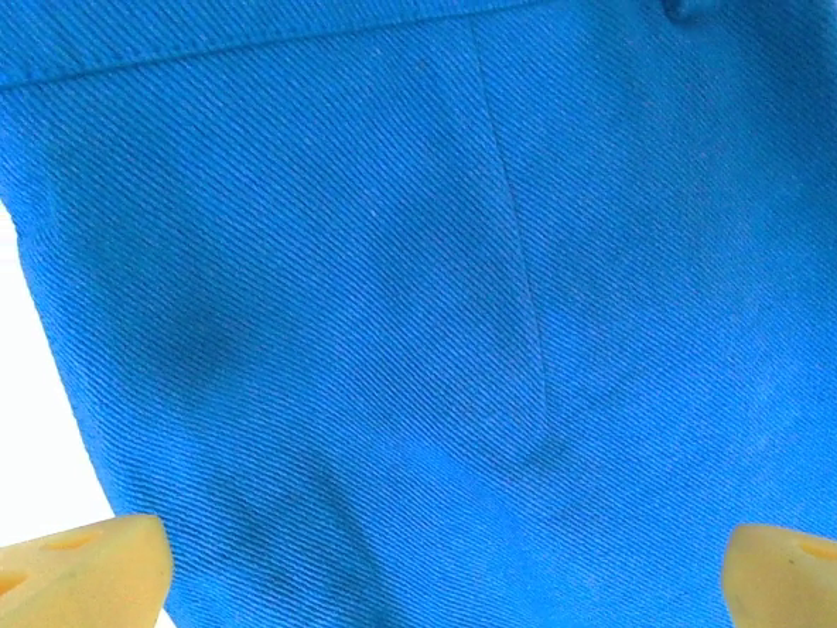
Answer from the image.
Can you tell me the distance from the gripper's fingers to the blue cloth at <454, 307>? About 5.8 centimeters.
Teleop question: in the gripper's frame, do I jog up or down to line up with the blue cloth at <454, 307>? Up.
